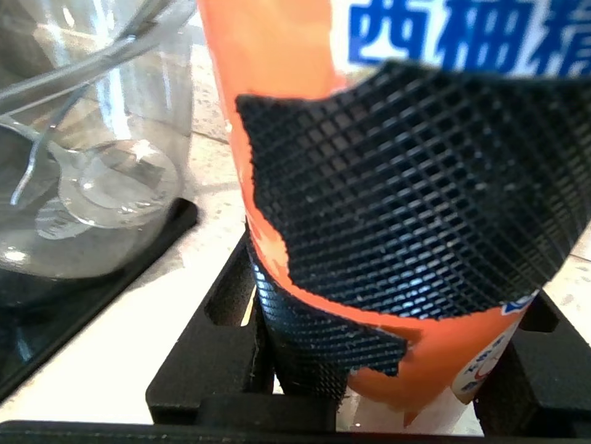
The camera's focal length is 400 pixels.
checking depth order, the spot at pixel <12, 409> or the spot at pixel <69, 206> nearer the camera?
The spot at pixel <12, 409>.

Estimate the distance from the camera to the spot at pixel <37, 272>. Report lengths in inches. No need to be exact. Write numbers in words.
Six inches.

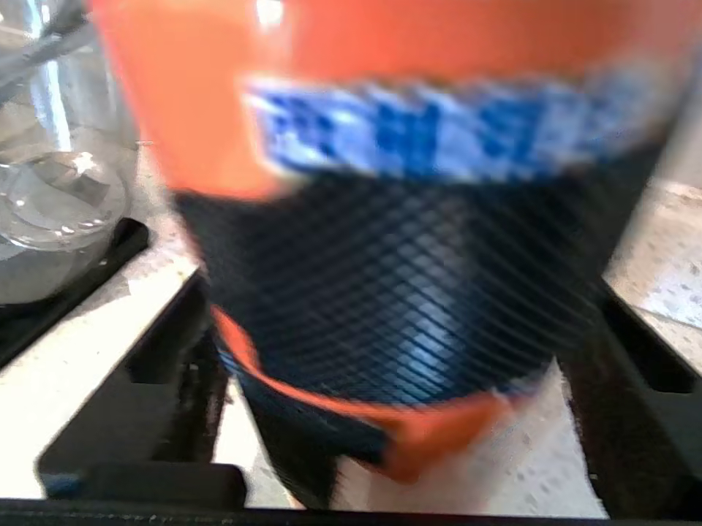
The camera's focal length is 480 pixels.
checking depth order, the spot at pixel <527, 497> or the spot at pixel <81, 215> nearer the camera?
The spot at pixel <527, 497>.

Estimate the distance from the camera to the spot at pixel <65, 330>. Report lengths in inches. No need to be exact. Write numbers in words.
Six inches.

